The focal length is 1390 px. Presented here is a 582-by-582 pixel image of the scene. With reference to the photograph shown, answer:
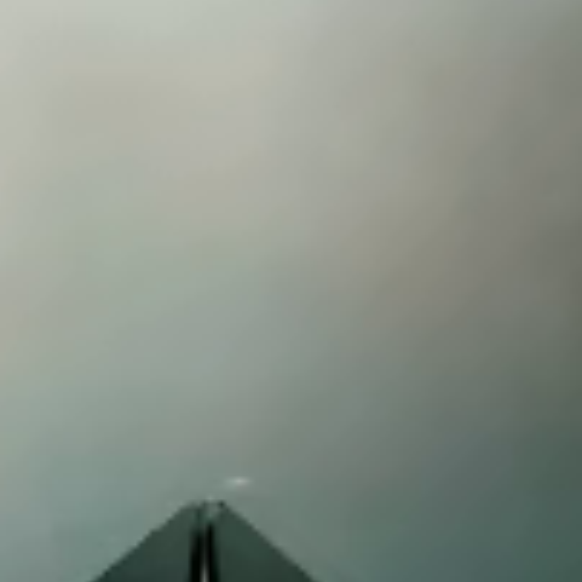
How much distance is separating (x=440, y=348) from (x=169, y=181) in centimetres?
10.0

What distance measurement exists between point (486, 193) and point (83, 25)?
0.132 meters

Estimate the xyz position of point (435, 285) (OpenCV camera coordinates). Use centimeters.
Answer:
(4.4, -0.2, 42.9)

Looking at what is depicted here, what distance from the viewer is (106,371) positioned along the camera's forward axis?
405mm

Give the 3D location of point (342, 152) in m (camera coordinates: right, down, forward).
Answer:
(0.015, -0.041, 0.412)

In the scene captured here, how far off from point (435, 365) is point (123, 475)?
102mm

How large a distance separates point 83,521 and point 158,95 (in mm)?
127

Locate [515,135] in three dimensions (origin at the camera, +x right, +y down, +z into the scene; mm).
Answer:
(67, -47, 426)

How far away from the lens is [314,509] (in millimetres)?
427

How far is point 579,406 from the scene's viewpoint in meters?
0.447

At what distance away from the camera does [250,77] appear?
0.399 metres

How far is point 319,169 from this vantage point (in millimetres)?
414

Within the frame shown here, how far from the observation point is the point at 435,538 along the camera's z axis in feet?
1.438

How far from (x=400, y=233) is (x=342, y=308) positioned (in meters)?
0.029

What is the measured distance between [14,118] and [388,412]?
0.145m

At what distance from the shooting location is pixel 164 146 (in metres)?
0.399

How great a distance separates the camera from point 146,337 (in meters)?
0.407

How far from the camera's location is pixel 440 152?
1.384 feet
